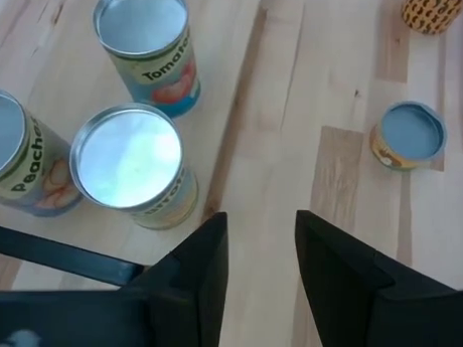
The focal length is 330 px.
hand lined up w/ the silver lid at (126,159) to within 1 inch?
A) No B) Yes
A
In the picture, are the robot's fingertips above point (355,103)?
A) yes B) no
B
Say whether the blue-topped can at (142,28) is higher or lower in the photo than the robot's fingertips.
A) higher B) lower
A
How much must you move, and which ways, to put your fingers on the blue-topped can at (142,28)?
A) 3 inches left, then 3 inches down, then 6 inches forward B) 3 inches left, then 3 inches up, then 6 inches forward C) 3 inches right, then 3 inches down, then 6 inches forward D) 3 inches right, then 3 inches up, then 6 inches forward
B
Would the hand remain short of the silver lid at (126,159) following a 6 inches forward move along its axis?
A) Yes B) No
B
